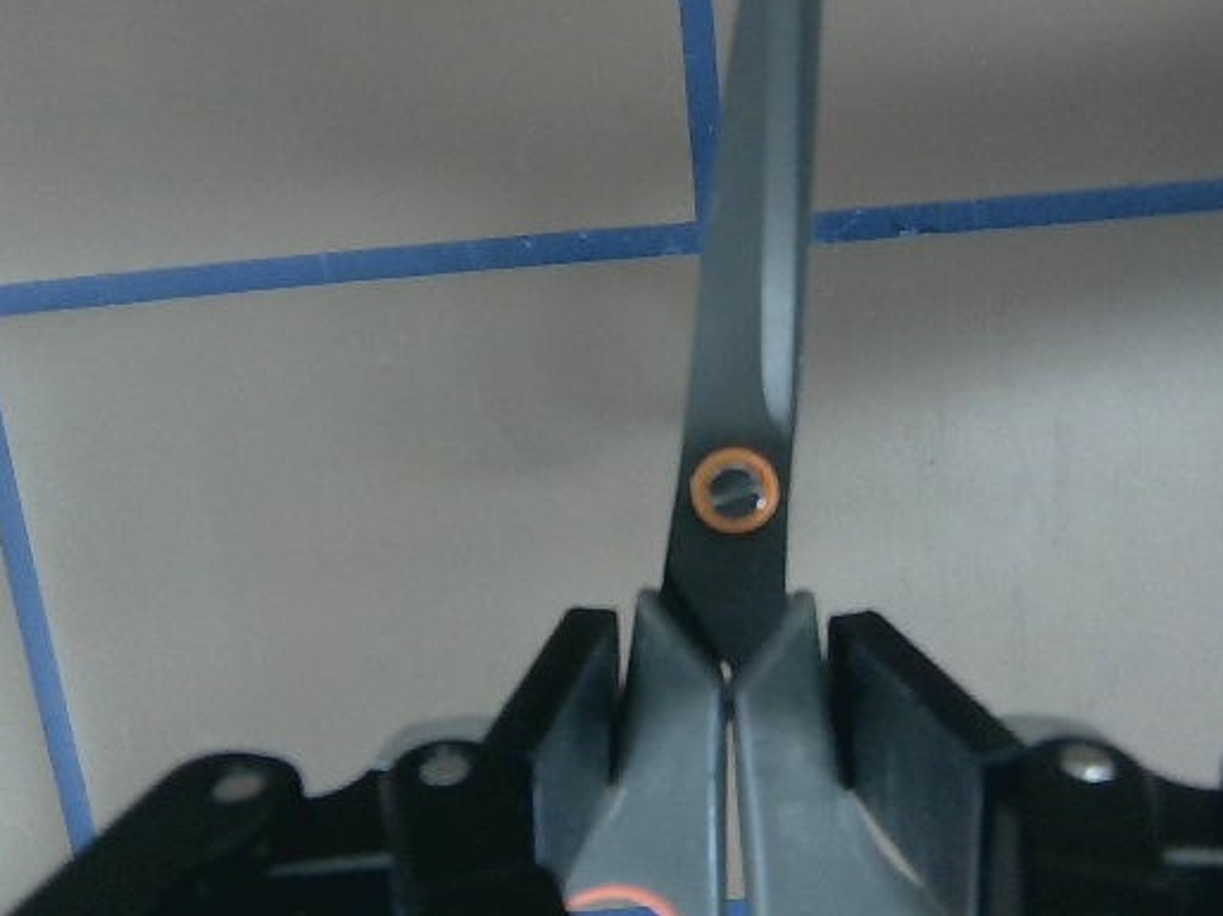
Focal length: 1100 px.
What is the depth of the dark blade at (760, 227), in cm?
14.3
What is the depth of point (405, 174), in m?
0.34
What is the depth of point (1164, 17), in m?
0.33
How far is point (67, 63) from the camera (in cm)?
33.8
